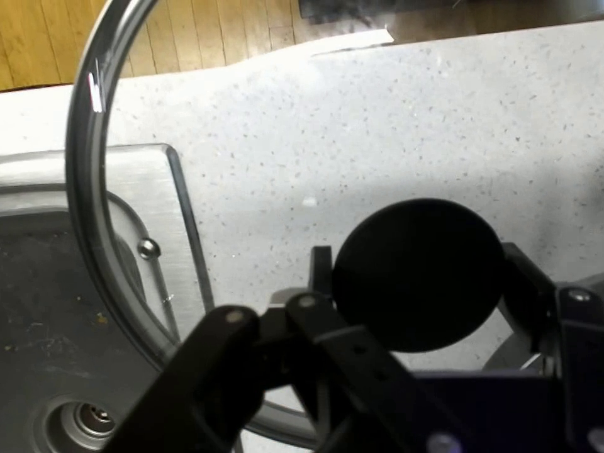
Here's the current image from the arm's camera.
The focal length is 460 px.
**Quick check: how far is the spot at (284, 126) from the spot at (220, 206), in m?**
0.069 m

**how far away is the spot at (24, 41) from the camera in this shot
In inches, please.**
45.0 in

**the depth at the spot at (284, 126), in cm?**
29.5 cm

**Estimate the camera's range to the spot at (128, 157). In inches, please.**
12.0 in

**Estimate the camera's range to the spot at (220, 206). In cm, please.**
31.4 cm

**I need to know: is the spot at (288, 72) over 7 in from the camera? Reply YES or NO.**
YES

